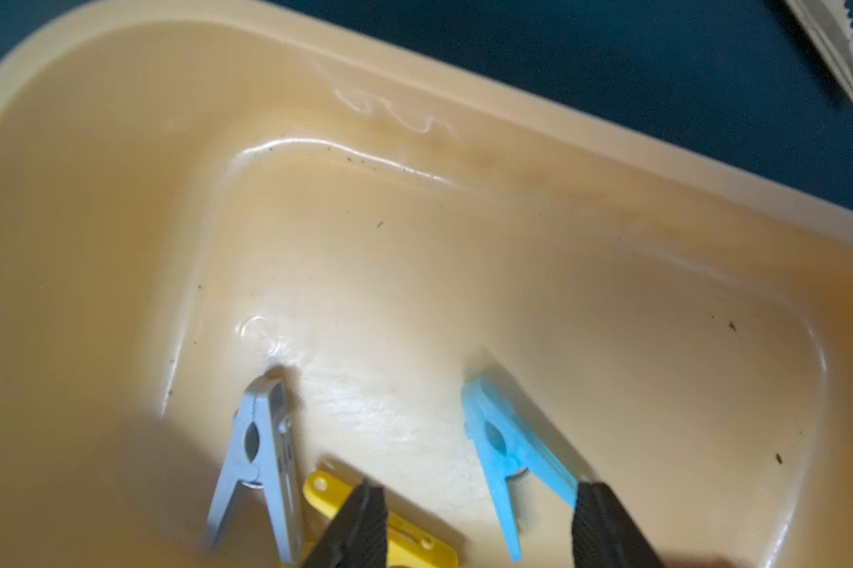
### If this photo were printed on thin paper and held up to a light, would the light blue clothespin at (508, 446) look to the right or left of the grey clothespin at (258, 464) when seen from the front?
Right.

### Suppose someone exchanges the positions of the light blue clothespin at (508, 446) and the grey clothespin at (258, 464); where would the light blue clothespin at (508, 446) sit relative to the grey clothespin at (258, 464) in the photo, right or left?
Left.

